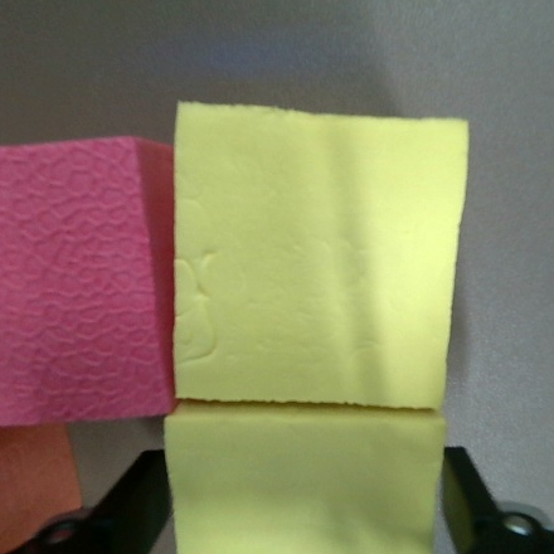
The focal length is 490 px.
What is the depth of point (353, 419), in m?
0.110
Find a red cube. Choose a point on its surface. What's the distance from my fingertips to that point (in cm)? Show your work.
Where the fingertips would meet: pixel (306, 456), depth ~ 16.4 cm
Red cube: pixel (45, 277), depth ~ 10.5 cm
Forward = object depth - fingertip depth = 10.5 - 16.4 = -5.9 cm
Right of the fingertips ~ -5.3 cm
Down from the fingertips ~ -6.0 cm
Straight-line distance = sqrt(forward**2 + right**2 + down**2) = sqrt((-5.9)**2 + (-5.3)**2 + (-6.0)**2) = 9.9 cm
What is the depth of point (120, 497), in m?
0.120
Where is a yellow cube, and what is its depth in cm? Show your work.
Position in the image: (305, 503)
Edge pixels: (171, 490), (437, 490)
Size in the image = 437 - 171 = 266 px
Actual size ~ 6.2 cm
Depth = focal length * actual size / size in the image = 490 * 6.2 / 266 = 11.4 cm
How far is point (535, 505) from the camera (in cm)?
17.9
